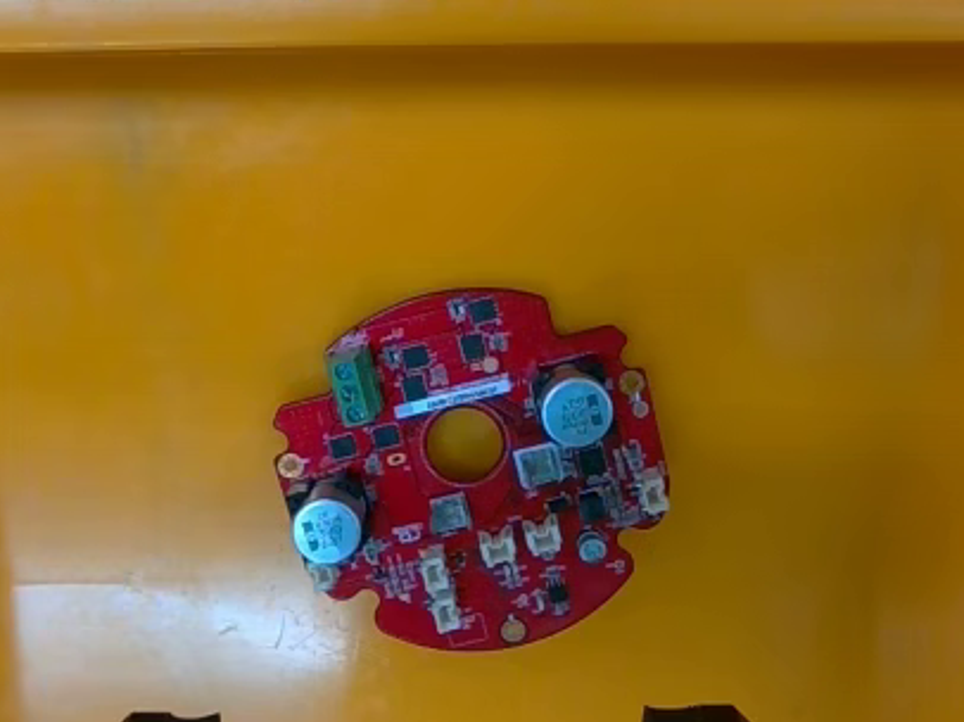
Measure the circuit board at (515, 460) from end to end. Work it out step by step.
True size: about 8.9 cm
Opposite edges: (290, 515), (657, 426)
Size in pixels = sqrt((657 - 290)^2 + (515 - 426)^2) = 378 px
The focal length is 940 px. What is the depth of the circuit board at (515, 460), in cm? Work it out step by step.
Depth = focal length * true size / size in pixels = 940 * 8.9 / 378 = 22.1 cm
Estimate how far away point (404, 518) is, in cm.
22.7
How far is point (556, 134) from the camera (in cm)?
20.8
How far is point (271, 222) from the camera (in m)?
0.21
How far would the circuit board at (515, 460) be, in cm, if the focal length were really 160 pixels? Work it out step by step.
Depth = focal length * true size / size in pixels = 160 * 8.9 / 378 = 3.8 cm
